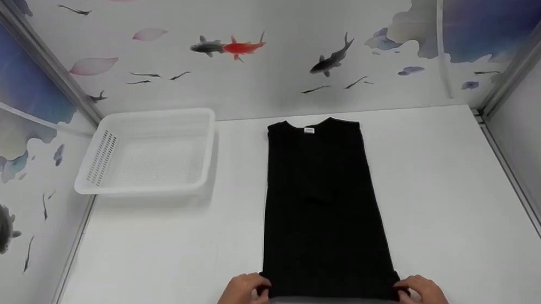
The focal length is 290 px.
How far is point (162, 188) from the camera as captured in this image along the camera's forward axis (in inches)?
32.28

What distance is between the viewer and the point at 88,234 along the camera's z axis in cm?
74.7

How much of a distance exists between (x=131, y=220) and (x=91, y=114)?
0.353m

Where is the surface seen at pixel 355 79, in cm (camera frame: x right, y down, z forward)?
(23.9, -20.4, 83.1)

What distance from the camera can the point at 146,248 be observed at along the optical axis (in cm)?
71.2

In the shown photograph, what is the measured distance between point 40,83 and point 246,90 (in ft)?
1.736

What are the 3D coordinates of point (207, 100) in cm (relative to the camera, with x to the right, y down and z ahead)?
(-18.7, -15.4, 85.6)

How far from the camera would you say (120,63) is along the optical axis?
77.0cm

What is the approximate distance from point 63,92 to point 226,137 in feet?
1.517

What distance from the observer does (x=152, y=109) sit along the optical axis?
86.6 cm

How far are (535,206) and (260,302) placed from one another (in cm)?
74.2

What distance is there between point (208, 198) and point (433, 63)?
702 millimetres

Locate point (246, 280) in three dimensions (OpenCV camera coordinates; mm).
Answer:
(-45, 244, 538)

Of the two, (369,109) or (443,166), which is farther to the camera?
(369,109)

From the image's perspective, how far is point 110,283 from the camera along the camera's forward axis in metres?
0.670

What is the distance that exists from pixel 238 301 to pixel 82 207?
606 millimetres

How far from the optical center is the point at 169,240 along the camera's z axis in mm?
719

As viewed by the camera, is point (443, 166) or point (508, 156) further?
point (508, 156)

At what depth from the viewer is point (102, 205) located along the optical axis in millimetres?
805

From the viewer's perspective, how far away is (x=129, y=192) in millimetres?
826
